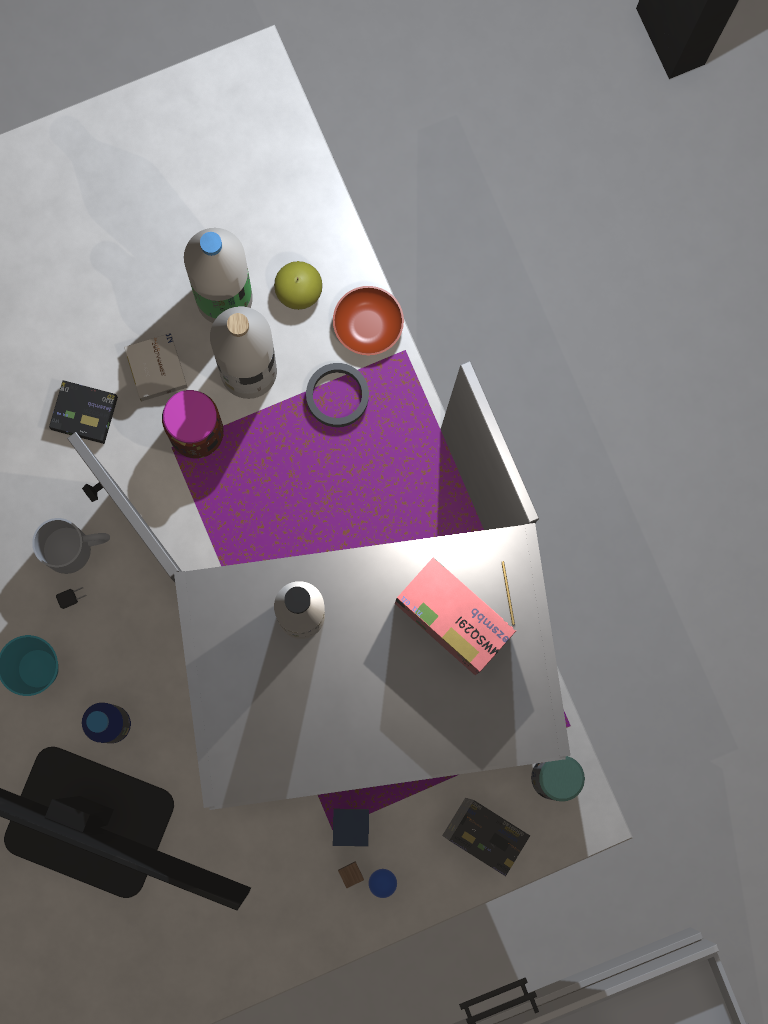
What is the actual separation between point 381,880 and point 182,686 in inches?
16.40

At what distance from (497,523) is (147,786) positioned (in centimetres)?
65.8

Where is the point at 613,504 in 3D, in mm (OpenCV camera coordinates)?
(470, -15, 3768)

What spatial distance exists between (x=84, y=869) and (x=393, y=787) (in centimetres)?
47.5

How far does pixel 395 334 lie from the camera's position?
2.847 meters

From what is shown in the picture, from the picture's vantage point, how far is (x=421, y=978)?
3.631 metres

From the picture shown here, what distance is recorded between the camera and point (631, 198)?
3856 millimetres

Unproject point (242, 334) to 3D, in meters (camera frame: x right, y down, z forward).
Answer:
(-0.196, -0.246, 2.547)

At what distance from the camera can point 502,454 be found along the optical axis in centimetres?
236.5

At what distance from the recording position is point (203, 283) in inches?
103.33

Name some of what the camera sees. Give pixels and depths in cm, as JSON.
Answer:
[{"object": "mug", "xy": [64, 545], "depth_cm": 280.2}]

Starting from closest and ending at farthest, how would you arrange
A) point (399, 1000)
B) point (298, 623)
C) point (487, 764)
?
point (298, 623) < point (487, 764) < point (399, 1000)

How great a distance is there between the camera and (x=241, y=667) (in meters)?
2.320

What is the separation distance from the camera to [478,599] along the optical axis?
2256 millimetres

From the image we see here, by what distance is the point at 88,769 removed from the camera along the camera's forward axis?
2.752 m

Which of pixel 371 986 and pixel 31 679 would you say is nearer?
pixel 31 679

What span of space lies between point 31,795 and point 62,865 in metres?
0.114

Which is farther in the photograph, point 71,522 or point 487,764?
point 71,522
